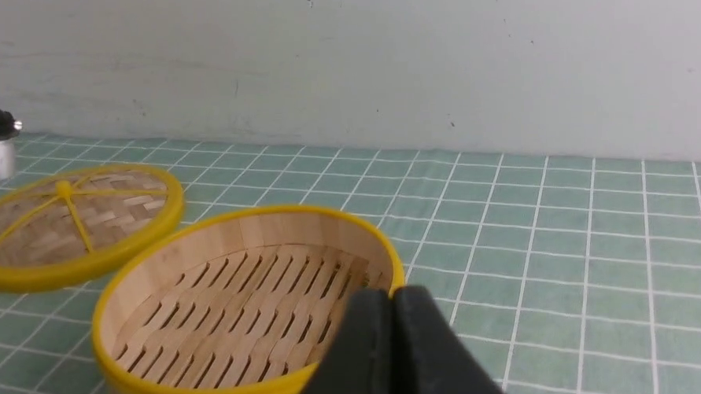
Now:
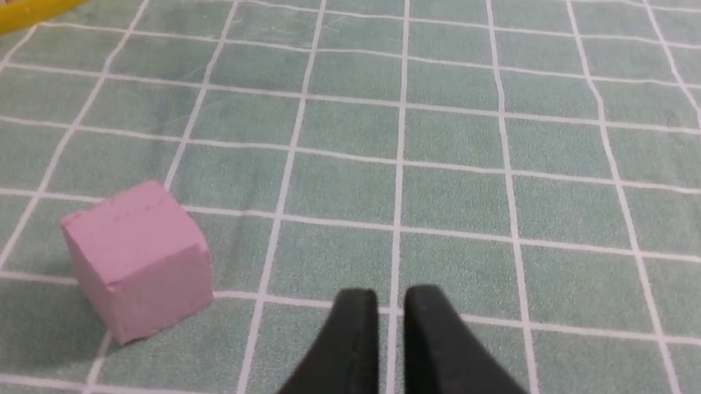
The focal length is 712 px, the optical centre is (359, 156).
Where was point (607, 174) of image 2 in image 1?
out of view
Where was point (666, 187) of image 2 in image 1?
out of view
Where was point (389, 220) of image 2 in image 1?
out of view
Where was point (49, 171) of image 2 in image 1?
out of view
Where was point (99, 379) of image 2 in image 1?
out of view
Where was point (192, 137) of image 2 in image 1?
out of view
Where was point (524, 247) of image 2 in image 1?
out of view
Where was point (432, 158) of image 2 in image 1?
out of view
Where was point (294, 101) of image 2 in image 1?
out of view
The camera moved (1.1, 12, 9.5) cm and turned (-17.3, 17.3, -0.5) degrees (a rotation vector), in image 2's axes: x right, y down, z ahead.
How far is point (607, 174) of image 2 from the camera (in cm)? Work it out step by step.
In image 1: out of view, so can't triangulate
Depth ~ 32.9 cm
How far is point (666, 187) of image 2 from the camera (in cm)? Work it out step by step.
In image 1: out of view, so can't triangulate
Depth ~ 32.6 cm
